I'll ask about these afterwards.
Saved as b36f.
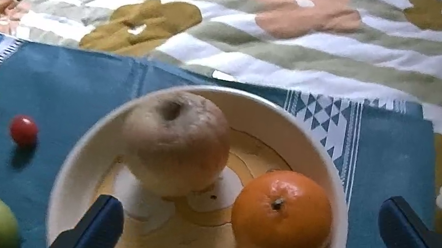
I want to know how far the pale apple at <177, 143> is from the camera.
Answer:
171 mm
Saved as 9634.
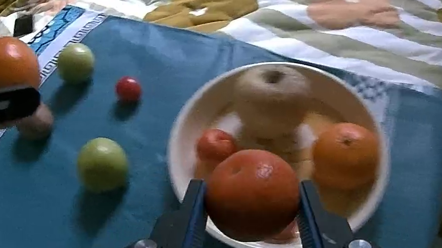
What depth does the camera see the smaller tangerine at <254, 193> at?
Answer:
100 mm
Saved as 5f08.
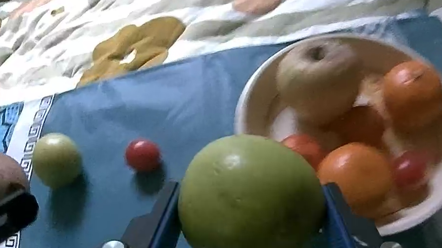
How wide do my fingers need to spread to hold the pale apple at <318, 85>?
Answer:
73 mm
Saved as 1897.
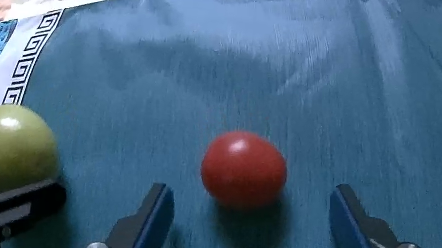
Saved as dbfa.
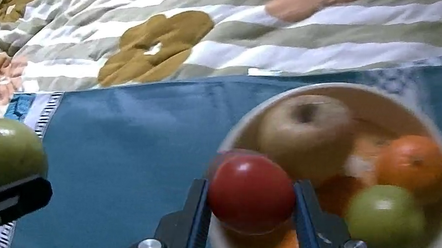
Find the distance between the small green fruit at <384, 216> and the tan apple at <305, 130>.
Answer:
80 mm
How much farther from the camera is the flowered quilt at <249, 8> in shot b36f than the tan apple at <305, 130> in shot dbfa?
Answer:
488 mm
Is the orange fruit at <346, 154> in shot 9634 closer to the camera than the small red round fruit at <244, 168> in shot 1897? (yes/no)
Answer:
no
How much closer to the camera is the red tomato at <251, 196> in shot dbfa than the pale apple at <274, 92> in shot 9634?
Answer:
157 mm
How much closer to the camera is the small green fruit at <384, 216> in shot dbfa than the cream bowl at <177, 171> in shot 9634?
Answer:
96 mm
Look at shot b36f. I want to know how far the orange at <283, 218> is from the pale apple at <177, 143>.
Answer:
73 mm
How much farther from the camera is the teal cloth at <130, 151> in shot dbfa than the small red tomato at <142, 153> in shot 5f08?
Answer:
45 mm
